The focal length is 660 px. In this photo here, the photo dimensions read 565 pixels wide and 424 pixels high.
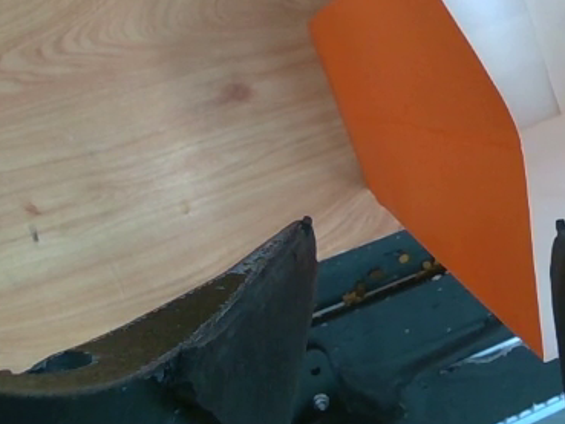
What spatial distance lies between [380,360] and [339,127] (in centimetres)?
15.5

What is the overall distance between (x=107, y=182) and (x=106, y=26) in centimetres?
8.9

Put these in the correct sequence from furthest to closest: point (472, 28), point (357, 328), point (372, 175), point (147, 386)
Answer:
1. point (357, 328)
2. point (472, 28)
3. point (372, 175)
4. point (147, 386)

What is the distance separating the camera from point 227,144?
16.27 inches

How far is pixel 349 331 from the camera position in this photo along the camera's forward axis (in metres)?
0.44

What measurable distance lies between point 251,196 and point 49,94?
12.5 centimetres

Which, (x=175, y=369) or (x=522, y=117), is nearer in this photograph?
(x=175, y=369)

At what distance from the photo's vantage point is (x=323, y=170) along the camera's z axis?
41.8cm

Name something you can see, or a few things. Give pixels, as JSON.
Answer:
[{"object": "bag", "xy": [437, 107]}]

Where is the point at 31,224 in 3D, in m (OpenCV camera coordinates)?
(-0.138, 0.006, 0.419)

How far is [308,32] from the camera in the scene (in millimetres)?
397

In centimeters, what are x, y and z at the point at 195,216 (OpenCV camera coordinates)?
(-4.9, 0.2, 42.1)

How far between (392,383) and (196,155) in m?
0.19

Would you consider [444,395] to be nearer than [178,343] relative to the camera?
No

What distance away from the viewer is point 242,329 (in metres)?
0.10

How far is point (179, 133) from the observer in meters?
0.41

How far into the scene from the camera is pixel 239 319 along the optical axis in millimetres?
96

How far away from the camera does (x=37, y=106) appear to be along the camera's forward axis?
0.41m
